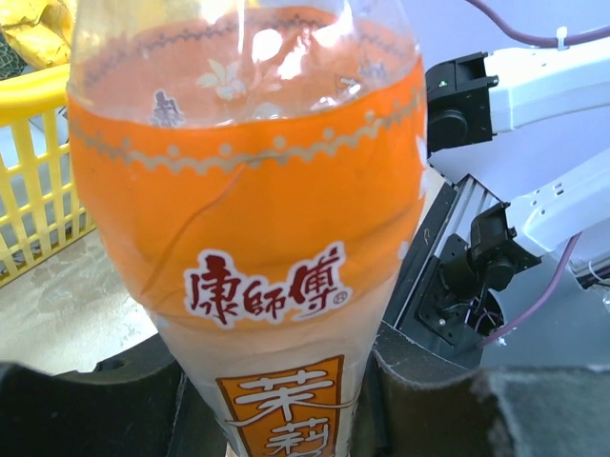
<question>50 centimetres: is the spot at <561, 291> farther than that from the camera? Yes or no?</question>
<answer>yes</answer>
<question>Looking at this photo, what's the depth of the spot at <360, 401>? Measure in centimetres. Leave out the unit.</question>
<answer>9.2</answer>
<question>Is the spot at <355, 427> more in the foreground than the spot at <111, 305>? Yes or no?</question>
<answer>yes</answer>
